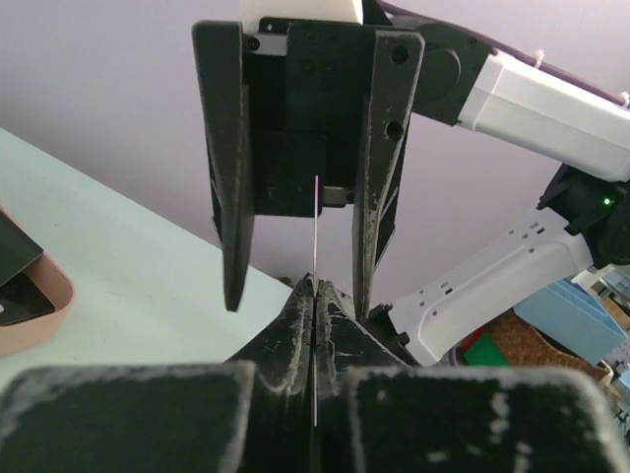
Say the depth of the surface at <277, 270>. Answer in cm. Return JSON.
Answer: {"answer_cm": 77.5}
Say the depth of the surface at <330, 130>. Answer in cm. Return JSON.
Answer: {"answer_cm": 21.5}
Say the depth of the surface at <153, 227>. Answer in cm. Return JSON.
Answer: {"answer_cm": 62.4}
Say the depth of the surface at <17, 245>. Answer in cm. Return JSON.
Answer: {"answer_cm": 39.7}
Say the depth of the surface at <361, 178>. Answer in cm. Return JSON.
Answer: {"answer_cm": 18.7}
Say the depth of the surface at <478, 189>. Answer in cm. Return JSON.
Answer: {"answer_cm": 70.5}
